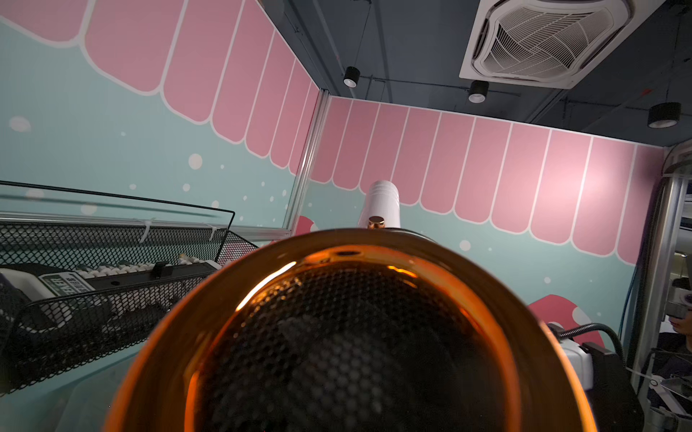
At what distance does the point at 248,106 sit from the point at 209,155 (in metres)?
0.162

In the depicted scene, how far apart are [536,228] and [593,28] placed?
1.814 meters

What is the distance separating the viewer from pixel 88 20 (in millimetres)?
319

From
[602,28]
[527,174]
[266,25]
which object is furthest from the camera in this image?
[602,28]

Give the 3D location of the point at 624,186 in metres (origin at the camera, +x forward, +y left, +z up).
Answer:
(0.648, -0.740, 0.058)

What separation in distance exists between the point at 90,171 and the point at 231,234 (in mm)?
275

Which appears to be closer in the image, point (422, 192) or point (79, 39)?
point (79, 39)

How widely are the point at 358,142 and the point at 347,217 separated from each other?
254 mm

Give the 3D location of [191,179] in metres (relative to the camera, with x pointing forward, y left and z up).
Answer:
(0.509, 0.332, 0.060)

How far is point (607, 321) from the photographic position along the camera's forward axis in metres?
0.629

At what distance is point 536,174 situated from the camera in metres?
0.705

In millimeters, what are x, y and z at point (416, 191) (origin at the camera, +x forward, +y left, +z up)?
(789, -219, 55)

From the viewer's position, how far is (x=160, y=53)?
406 mm

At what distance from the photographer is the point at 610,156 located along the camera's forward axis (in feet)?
2.175

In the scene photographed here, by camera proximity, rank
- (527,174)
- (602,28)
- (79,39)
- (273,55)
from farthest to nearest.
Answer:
(602,28)
(527,174)
(273,55)
(79,39)

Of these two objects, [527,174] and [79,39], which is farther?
[527,174]

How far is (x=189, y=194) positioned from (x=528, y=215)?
88.0 cm

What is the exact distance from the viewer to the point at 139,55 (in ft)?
1.247

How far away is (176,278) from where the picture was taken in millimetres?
351

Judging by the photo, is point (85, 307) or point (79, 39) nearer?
point (85, 307)

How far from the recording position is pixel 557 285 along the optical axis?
665mm

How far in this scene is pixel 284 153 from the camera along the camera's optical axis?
2.601 feet

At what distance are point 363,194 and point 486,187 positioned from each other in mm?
383
